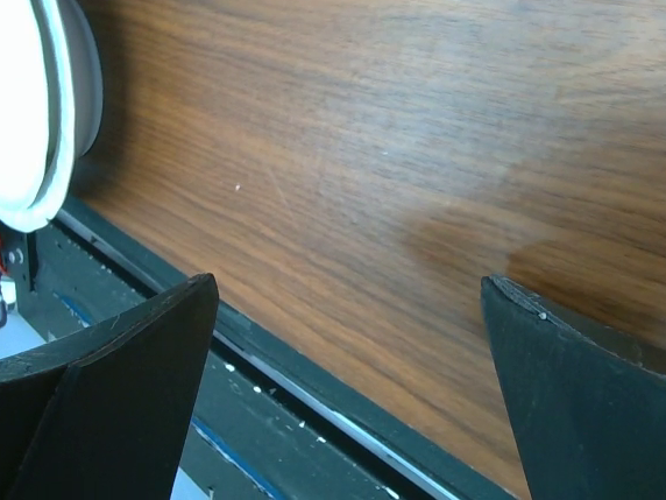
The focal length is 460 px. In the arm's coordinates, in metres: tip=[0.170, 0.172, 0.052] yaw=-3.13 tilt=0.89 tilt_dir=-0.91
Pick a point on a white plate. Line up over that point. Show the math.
White plate: pixel (8, 108)
Going straight down, the gripper lands at: (410, 254)
Error right in the image ≈ -0.253 m
Error up in the image ≈ 0.061 m
Image right, in the arm's axes = (cos(yaw), sin(yaw)) = (cos(-3.13), sin(-3.13)) = (-1.000, -0.012)
Image up, in the arm's axes = (-sin(yaw), cos(yaw)) = (0.012, -1.000)
Move = error right × image right + error up × image up = -0.253 × (-1.000, -0.012) + 0.061 × (0.012, -1.000) = (0.254, -0.058) m
Target = tip + move = (0.170, 0.172) + (0.254, -0.058) = (0.424, 0.114) m
Distance to move = √(0.254² + (-0.058)²) = 0.261 m
Lined up already (within 0.02 m)? 0.261 ≥ 0.02, so no
